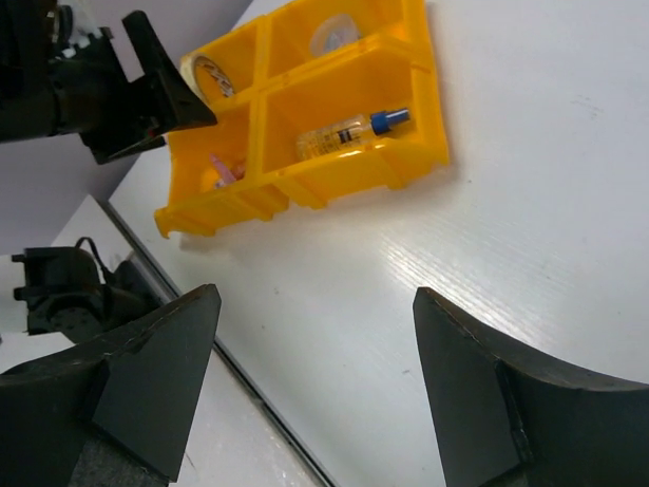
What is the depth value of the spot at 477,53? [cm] 42.1 cm.
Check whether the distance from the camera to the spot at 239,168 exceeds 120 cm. Nope.
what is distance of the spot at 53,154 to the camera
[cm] 63.3 cm.
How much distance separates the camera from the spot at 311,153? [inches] 18.0 in.
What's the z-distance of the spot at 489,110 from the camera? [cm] 39.2 cm.
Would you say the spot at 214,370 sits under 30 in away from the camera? Yep.
